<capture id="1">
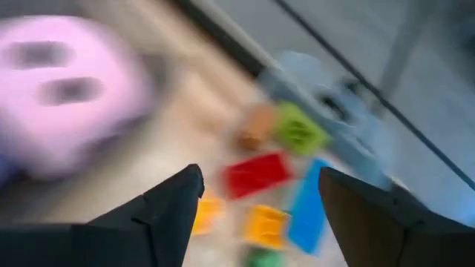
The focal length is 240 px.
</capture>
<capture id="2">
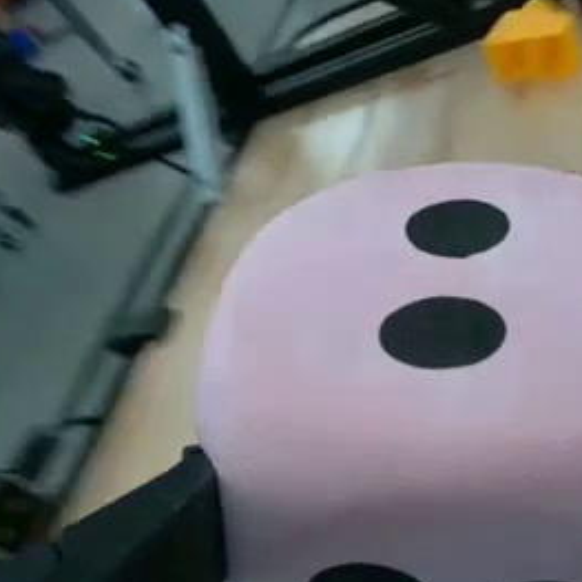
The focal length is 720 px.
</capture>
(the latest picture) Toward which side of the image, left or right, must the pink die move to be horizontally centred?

left

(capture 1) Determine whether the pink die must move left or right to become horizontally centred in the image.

right

